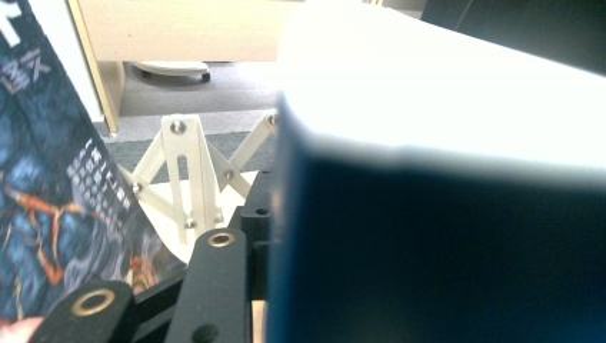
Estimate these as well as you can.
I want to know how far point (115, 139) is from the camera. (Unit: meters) It's 1.383 meters away.
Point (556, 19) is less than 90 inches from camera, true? Yes.
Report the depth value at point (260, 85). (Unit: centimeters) It's roughly 196.8 centimeters from the lens.
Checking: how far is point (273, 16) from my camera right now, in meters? 1.322 meters, roughly.
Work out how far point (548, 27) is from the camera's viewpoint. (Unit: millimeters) About 1121 millimeters from the camera.
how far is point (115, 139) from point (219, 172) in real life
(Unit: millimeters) It comes to 1384 millimeters.
